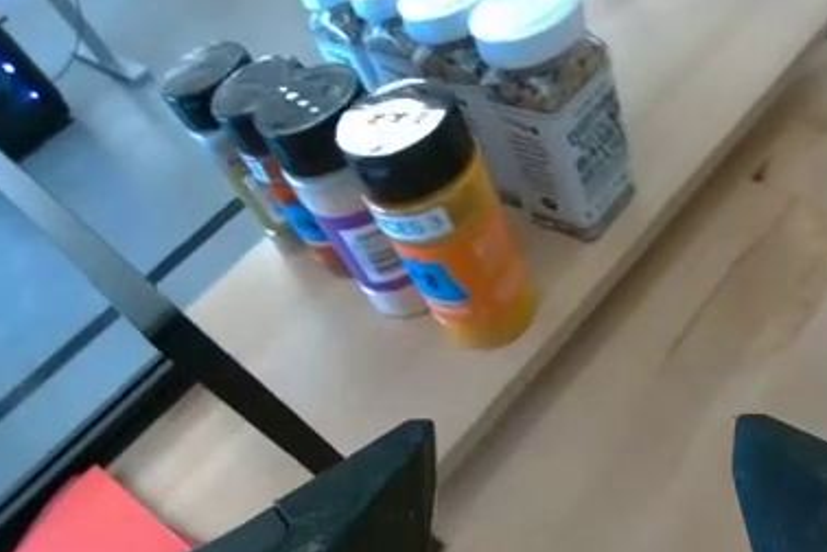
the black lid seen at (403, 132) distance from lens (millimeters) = 235
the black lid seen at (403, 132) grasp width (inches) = 1.6
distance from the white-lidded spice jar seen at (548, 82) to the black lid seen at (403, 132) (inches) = 2.8
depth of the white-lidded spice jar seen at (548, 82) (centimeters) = 27.5
